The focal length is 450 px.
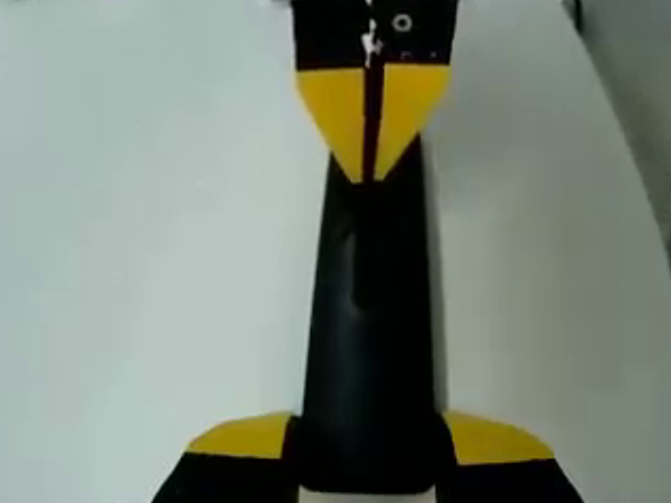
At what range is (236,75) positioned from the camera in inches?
9.37

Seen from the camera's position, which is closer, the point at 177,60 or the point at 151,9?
the point at 177,60

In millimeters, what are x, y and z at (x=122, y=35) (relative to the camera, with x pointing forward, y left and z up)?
(289, 169, 159)

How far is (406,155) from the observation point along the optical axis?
179 mm

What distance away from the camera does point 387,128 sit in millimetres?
145

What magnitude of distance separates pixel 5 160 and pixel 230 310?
0.641 ft

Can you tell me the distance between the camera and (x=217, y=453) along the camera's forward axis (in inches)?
3.53

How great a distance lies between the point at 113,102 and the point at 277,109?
0.358 feet

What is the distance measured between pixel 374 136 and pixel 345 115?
0.02 metres

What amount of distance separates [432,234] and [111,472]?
0.15 m

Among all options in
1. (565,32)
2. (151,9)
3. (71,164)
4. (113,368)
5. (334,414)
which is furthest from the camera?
(151,9)

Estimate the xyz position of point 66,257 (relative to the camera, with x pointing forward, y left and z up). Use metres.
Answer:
(0.178, 0.122, -0.007)

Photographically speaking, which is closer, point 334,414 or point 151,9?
point 334,414

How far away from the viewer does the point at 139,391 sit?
0.14m

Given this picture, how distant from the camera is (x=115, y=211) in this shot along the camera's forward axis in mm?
190

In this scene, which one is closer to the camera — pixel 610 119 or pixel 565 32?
pixel 610 119

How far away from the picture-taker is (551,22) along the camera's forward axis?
0.806 feet

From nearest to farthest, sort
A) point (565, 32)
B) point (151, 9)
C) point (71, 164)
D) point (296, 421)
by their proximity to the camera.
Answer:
1. point (296, 421)
2. point (71, 164)
3. point (565, 32)
4. point (151, 9)

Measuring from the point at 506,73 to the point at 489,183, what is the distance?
3.31 inches

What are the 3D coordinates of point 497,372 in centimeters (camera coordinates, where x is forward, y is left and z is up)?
(13.6, -5.1, -4.0)

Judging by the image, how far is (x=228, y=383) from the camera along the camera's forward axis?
0.14 metres

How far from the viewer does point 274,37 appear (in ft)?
0.84

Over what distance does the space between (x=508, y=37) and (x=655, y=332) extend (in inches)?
7.68
